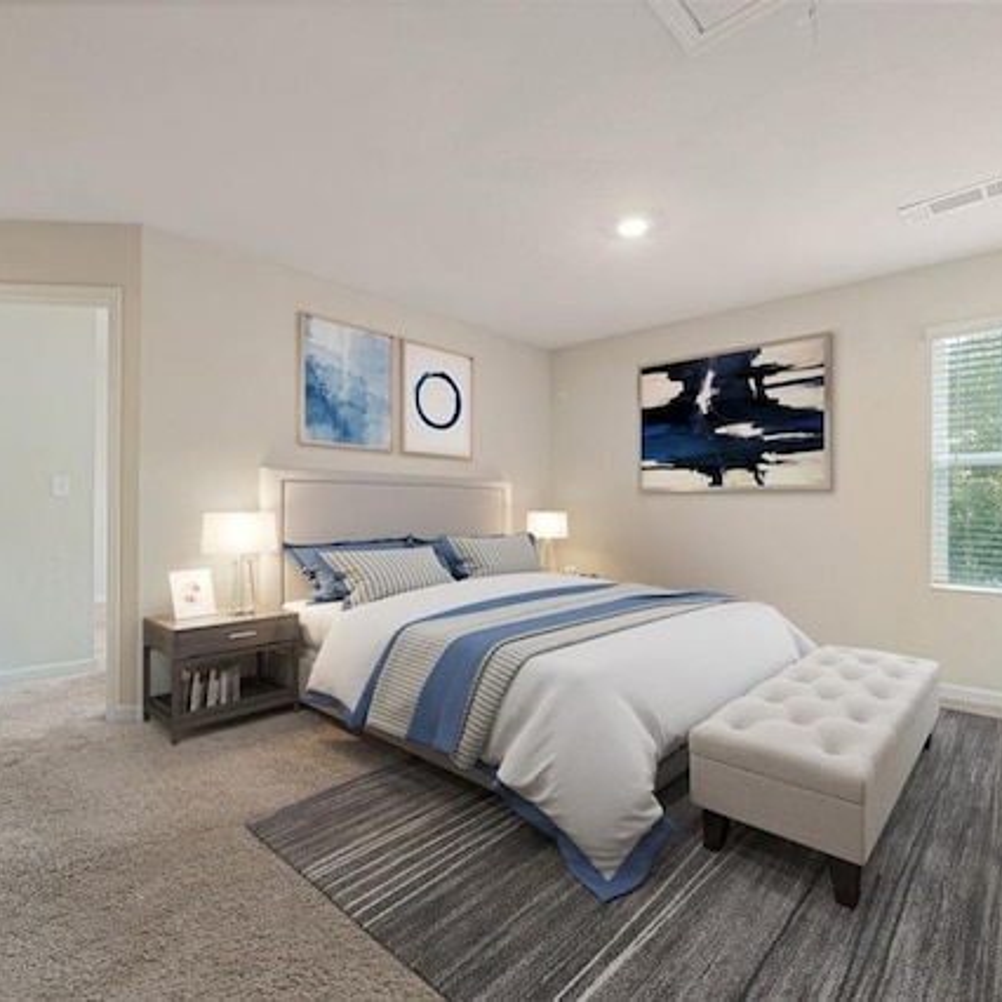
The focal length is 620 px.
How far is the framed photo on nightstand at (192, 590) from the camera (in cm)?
315.0
